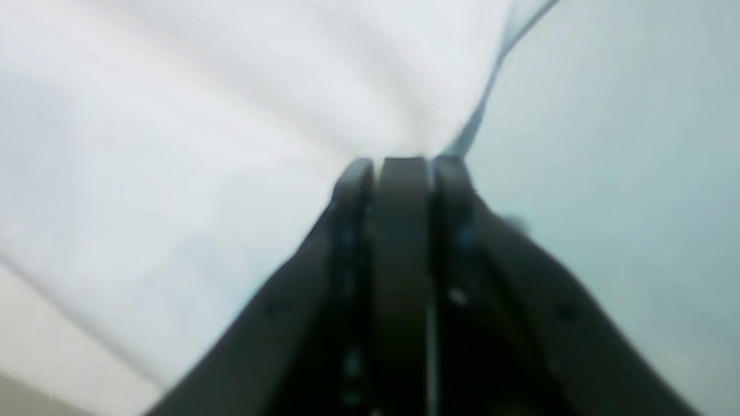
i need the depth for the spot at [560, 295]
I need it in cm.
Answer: approximately 8.4 cm
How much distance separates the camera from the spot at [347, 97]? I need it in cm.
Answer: approximately 14.3 cm
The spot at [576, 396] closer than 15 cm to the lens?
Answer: yes
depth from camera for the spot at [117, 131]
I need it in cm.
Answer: approximately 15.2 cm
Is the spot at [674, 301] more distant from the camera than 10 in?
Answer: no
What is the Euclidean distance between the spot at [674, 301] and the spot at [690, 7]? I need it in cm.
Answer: approximately 6.1 cm
